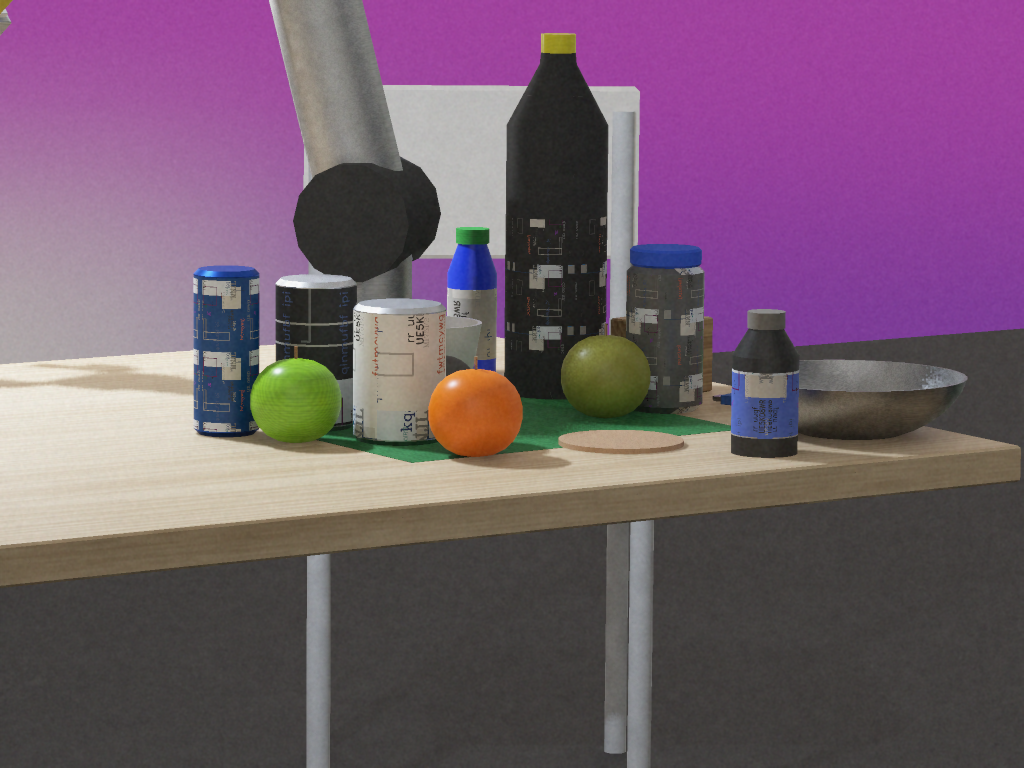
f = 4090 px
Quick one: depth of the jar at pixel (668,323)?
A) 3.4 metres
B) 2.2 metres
A
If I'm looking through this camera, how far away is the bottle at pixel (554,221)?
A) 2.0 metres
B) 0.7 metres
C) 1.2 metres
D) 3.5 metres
D
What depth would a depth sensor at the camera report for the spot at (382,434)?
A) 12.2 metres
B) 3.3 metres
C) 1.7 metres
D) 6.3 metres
B
